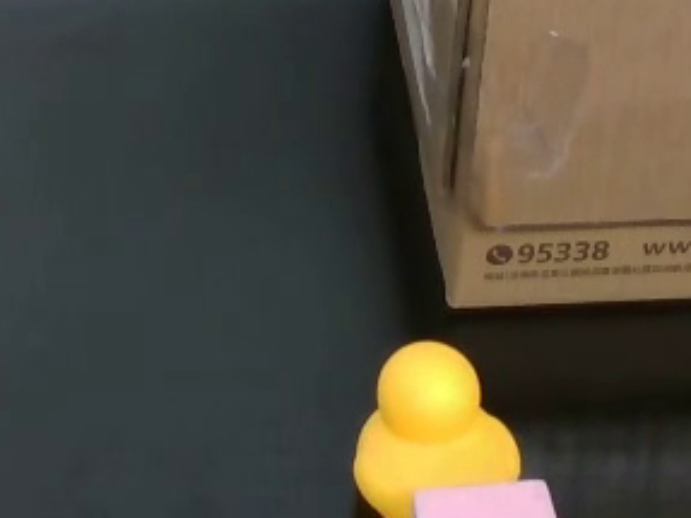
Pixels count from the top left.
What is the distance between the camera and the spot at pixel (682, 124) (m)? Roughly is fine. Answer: 0.43 meters.
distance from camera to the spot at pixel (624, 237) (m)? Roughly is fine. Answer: 0.46 meters.
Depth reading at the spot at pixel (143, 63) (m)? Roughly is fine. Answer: 0.58 meters.
